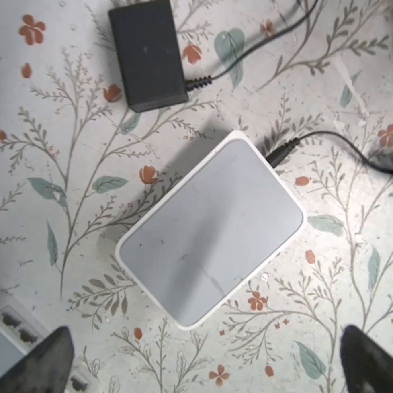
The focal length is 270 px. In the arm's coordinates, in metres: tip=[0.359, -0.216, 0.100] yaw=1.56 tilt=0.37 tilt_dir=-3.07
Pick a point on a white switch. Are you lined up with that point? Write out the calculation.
White switch: pixel (211, 230)
Going straight down, the gripper lands at: (206, 266)
Error right in the picture ~ 0.003 m
Error up in the picture ~ 0.020 m
Picture right, in the arm's axes = (cos(yaw), sin(yaw)) = (cos(1.56), sin(1.56)) = (0.011, 1.000)
Picture up, in the arm's axes = (-sin(yaw), cos(yaw)) = (-1.000, 0.011)
Move = error right * picture right + error up * picture up = 0.003 * (0.011, 1.000) + 0.020 * (-1.000, 0.011) = (-0.020, 0.003) m
Target = tip + move = (0.359, -0.216) + (-0.020, 0.003) = (0.339, -0.213) m
Length of the move = sqrt((-0.020)**2 + 0.003**2) = 0.02022 m
Lined up (within 0.02 m)? 0.02022 >= 0.02, so no
